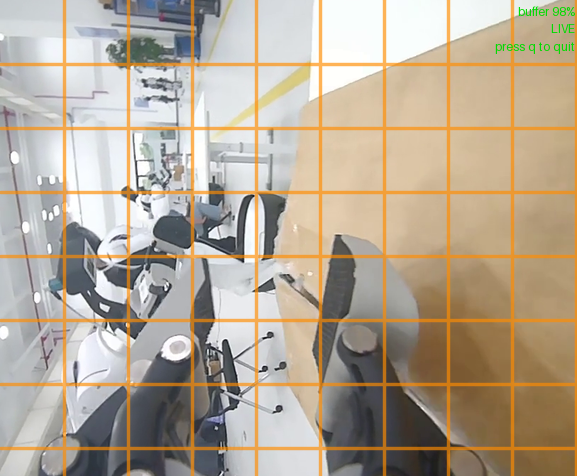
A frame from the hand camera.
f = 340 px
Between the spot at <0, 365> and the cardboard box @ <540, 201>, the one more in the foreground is the cardboard box @ <540, 201>.
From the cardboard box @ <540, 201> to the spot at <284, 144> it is 248 cm.
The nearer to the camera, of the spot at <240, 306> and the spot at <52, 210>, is the spot at <240, 306>.
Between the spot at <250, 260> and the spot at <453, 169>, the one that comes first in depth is the spot at <453, 169>.
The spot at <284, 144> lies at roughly 248 cm from the camera.
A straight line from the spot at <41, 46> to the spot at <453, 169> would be 806 cm long.
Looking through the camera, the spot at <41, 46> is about 586 cm away.
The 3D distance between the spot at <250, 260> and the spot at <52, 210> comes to 641 cm.
